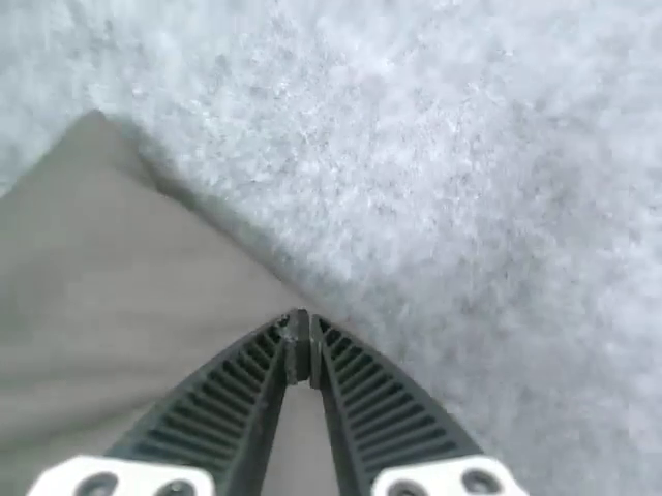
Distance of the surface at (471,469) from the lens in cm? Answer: The depth is 7.5 cm.
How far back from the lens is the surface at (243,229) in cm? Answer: It's 16.4 cm away.
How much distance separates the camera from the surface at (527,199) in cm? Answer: 18.1 cm, roughly.
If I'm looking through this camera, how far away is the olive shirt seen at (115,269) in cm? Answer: Roughly 14.1 cm.
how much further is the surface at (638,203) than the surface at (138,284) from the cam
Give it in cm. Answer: The surface at (638,203) sits 4.7 cm further back.
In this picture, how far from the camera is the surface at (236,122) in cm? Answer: 16.2 cm from the camera.
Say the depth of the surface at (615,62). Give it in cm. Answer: Its depth is about 18.7 cm.
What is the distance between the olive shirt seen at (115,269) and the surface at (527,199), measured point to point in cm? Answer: Best guess: 14.8 cm.
